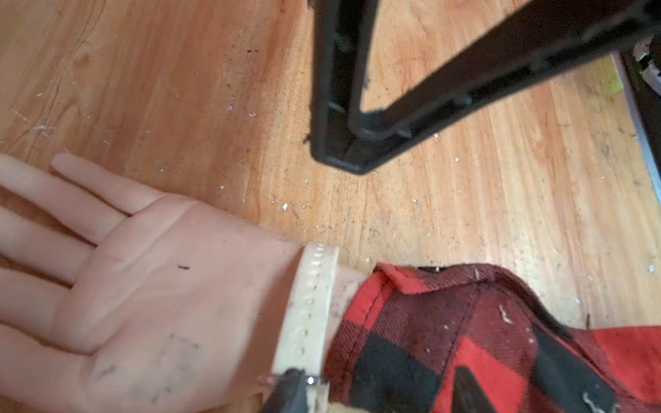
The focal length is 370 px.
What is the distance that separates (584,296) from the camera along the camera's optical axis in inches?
7.71

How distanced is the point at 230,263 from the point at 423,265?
0.100 m

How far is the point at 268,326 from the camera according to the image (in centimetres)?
14.8

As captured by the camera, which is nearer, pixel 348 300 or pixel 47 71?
pixel 348 300

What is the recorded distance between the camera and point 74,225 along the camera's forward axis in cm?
18.8

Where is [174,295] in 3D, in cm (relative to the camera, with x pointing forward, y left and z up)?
(16.0, 6.0, -3.2)

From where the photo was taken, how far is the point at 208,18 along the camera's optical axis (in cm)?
26.2

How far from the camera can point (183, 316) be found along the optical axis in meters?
0.155

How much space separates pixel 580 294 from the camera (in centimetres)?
19.6

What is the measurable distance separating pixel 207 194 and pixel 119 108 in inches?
3.04

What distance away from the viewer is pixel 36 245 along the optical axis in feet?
0.602

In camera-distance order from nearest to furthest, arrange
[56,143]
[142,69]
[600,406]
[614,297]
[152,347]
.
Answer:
[600,406] → [152,347] → [614,297] → [56,143] → [142,69]

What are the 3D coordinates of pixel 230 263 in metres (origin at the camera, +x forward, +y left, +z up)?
(0.161, 0.039, -0.021)

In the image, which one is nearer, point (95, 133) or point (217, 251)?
point (217, 251)

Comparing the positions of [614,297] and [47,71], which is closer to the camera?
[614,297]

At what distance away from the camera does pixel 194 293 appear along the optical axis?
0.159 metres

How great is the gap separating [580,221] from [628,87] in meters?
0.123

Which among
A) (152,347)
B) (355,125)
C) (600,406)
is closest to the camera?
(355,125)

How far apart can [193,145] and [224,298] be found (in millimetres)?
104

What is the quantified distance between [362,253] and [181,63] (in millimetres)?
164

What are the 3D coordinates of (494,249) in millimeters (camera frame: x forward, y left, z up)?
(205, -94, -22)

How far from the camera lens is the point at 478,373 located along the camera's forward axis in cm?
12.9

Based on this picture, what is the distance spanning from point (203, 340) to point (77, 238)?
0.087 m
